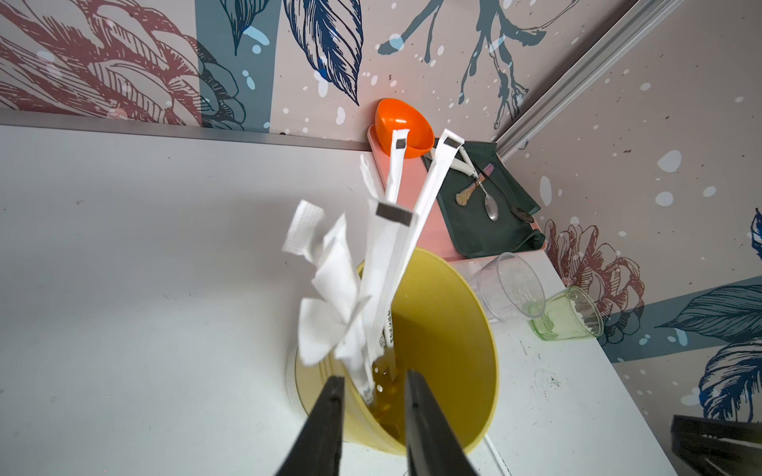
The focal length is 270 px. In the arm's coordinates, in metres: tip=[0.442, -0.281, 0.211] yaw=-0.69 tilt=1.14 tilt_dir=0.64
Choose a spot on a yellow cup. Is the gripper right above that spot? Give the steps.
Yellow cup: at (443, 333)
Where the gripper would land: (276, 414)
Gap right in the picture ≈ 0.103 m
Gap up in the picture ≈ 0.049 m
Picture right, in the arm's axes = (cos(yaw), sin(yaw)) = (cos(-0.69), sin(-0.69)) = (0.771, -0.637)
Picture up, in the arm's axes = (-sin(yaw), cos(yaw)) = (0.637, 0.771)
Move = gap right × picture right + gap up × picture up = 0.103 × (0.771, -0.637) + 0.049 × (0.637, 0.771) = (0.111, -0.028) m
New position = tip + move = (0.442, -0.281) + (0.111, -0.028) = (0.553, -0.309) m
Length of the move = √(0.111² + (-0.028)²) = 0.114 m
Lined up (within 0.02 m)? 0.114 ≥ 0.02, so no
